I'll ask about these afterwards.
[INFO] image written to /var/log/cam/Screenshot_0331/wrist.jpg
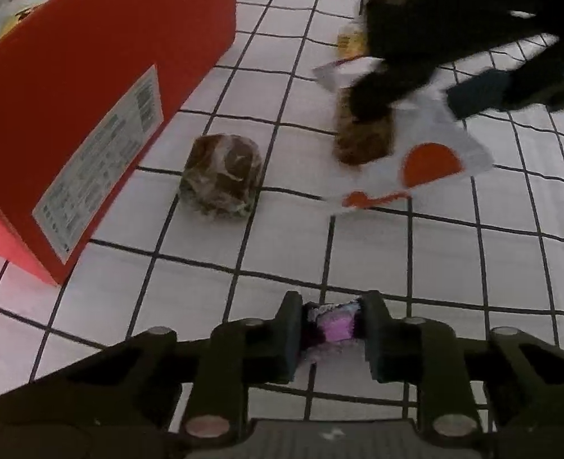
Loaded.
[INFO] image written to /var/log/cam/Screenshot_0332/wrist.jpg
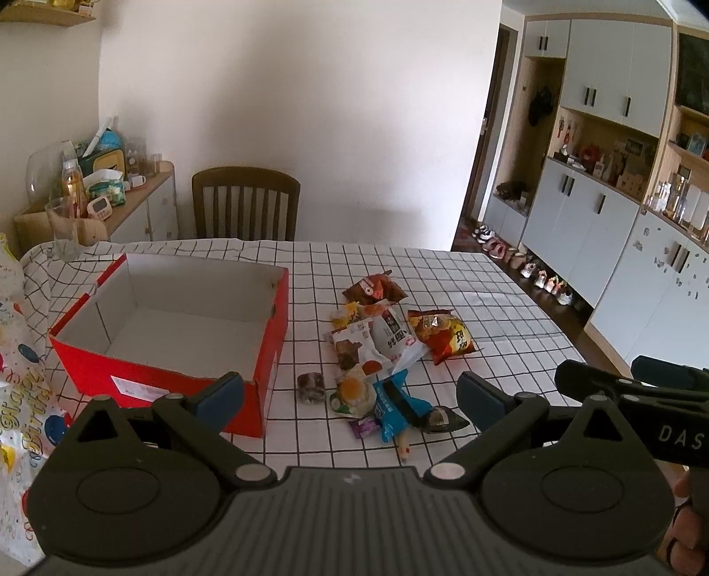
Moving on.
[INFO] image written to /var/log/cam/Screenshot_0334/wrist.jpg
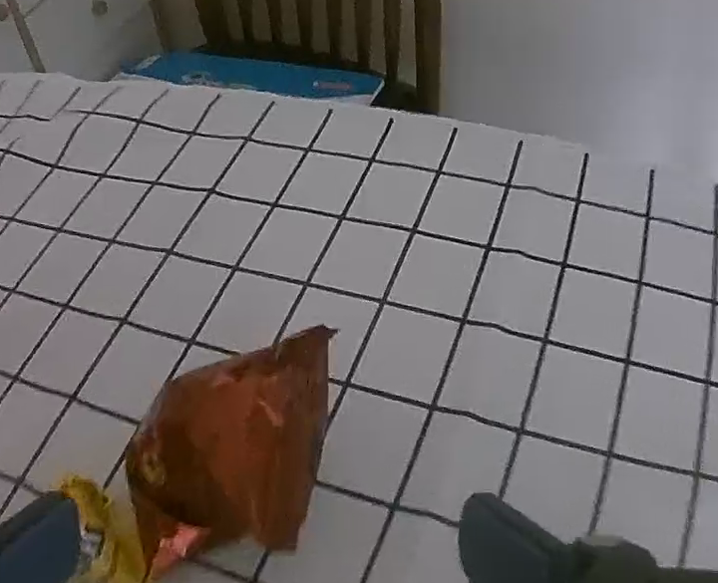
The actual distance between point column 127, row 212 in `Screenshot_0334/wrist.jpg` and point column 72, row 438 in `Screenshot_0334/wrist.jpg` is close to 14.1cm.
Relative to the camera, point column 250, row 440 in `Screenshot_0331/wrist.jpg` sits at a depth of 5.9cm.
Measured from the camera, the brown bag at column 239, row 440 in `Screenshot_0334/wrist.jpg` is 22.6cm away.
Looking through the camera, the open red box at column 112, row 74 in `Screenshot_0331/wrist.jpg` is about 15.6cm away.
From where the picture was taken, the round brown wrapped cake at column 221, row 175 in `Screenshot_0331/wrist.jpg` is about 17.5cm away.
